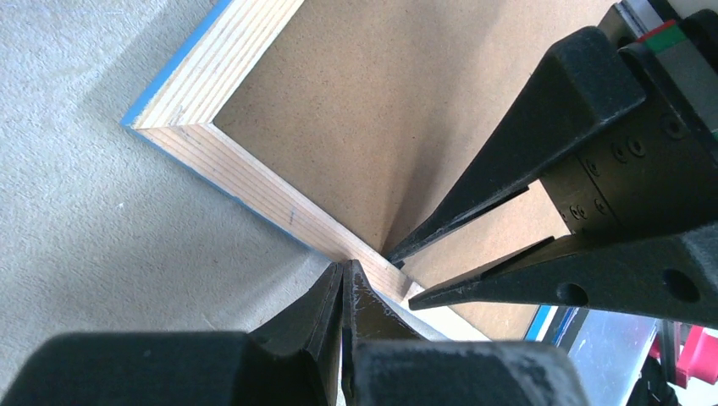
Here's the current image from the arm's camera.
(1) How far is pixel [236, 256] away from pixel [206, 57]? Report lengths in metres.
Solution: Best guess: 0.071 metres.
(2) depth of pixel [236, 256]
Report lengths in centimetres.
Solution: Somewhere near 14.0 centimetres.
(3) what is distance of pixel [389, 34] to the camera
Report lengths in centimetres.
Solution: About 15.1 centimetres.
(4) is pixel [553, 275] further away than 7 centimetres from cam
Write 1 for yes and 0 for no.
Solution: 1
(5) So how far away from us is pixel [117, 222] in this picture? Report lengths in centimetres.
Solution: Around 11.2 centimetres.
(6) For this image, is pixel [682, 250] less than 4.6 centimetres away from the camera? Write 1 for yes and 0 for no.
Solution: 0
